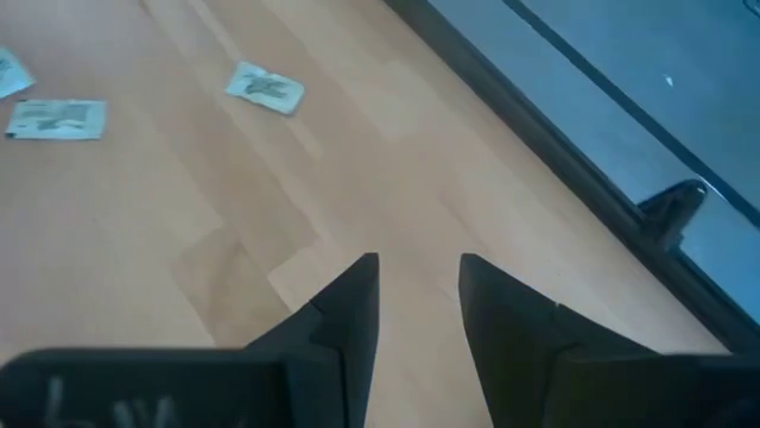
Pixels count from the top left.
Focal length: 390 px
Based on this photo, what's the distance between the pale green paper packet at pixel (21, 81) and the small packet at pixel (273, 90)? Round it. -> 19cm.
From end to end, how long is the small packet at pixel (273, 90)? Round it. -> 6cm.
